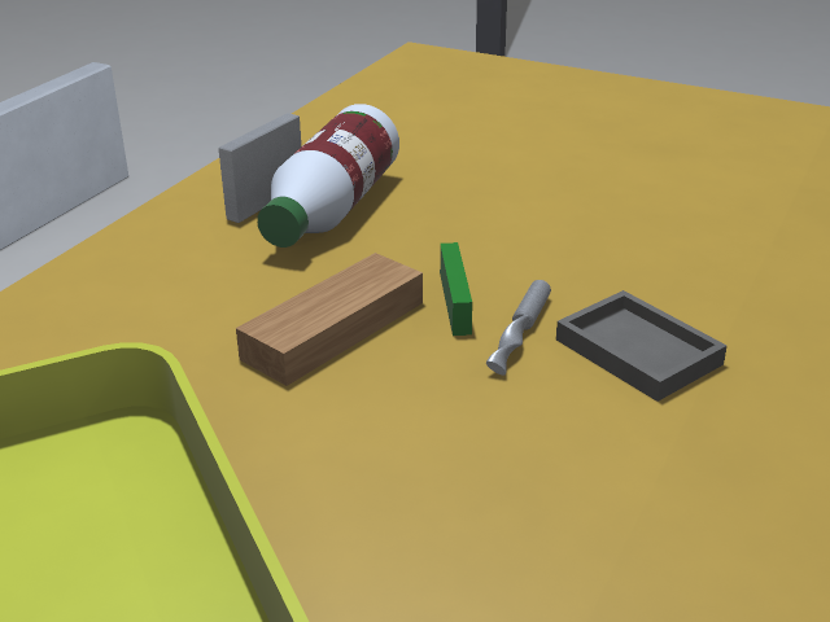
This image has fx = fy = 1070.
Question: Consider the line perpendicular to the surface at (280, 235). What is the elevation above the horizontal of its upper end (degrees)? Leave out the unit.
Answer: 0

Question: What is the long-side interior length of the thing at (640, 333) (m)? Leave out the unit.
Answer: 0.067

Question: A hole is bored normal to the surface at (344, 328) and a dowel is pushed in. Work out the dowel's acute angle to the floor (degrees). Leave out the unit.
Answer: 1

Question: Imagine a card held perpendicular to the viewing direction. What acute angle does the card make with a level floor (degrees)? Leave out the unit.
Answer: 58

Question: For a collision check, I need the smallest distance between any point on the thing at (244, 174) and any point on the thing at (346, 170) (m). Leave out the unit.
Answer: 0.008

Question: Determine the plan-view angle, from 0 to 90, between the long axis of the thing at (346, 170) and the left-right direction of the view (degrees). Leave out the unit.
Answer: 71

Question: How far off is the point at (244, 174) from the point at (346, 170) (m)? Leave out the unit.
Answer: 0.074

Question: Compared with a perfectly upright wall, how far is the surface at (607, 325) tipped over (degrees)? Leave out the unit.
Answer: 90

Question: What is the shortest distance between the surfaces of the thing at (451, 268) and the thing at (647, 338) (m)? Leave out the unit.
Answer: 0.048

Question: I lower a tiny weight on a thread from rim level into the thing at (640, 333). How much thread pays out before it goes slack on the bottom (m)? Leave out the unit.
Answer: 0.008

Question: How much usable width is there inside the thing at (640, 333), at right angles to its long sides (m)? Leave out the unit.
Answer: 0.046

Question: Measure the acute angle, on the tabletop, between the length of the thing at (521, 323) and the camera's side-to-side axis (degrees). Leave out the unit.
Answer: 69

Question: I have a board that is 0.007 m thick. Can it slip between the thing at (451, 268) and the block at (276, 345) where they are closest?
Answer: yes

